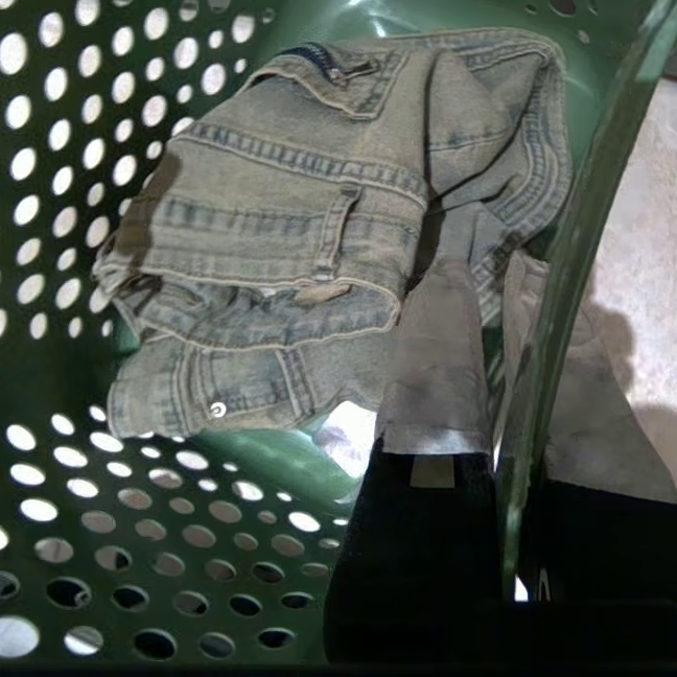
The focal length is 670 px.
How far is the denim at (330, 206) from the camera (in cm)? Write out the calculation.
Physical span ~ 16.8 cm
Edge pixels: (318, 44), (346, 399)
Apparent span = sqrt((346 - 318)**2 + (399 - 44)**2) = 356 px
Distance = focal length * physical span / apparent span = 670 * 16.8 / 356 = 31.6 cm
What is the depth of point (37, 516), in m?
0.227
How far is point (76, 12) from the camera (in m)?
0.234
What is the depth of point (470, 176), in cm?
32.1
